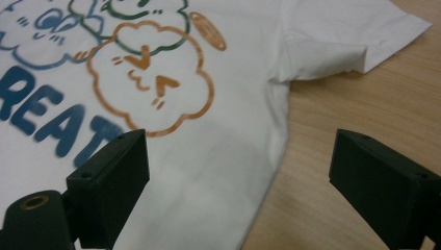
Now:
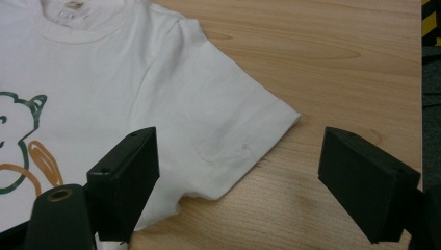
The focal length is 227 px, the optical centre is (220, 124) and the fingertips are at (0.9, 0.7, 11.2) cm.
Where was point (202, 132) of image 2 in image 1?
[342, 29]
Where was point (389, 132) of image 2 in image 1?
out of view
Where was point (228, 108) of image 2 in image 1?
[363, 15]
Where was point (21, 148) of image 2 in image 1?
[182, 15]
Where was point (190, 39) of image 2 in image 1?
out of view
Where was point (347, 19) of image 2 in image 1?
out of view
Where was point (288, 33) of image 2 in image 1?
out of view
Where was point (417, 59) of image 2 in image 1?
out of view
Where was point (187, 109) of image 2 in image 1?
[328, 11]
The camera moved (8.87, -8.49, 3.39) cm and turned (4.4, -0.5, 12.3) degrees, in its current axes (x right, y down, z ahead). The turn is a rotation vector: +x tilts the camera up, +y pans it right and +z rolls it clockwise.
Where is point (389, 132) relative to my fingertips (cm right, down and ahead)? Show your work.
Same point in image 1: out of view, so can't triangulate
Estimated depth ~ 13.8 cm
Right of the camera = (x - centre x) * depth / focal length = (389 - 220) * 13.8 / 227 = 10.3 cm
Down from the camera = (y - centre y) * depth / focal length = (132 - 124) * 13.8 / 227 = 0.5 cm
From the fingertips = (right, down, depth) - fingertips = (10.3, 0.5, 13.8) - (0.9, 0.7, 11.2) = (9.4, -0.2, 2.6) cm
Between the fingers? no
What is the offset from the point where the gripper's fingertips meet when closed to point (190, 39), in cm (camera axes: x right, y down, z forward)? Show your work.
Same point in image 1: out of view, so can't triangulate
Estimated depth ~ 19.5 cm
Right of the camera = (x - centre x) * depth / focal length = (190 - 220) * 19.5 / 227 = -2.6 cm
Down from the camera = (y - centre y) * depth / focal length = (39 - 124) * 19.5 / 227 = -7.3 cm
From the fingertips = (right, down, depth) - fingertips = (-2.6, -7.3, 19.5) - (0.9, 0.7, 11.2) = (-3.5, -8.0, 8.3) cm
Between the fingers? no
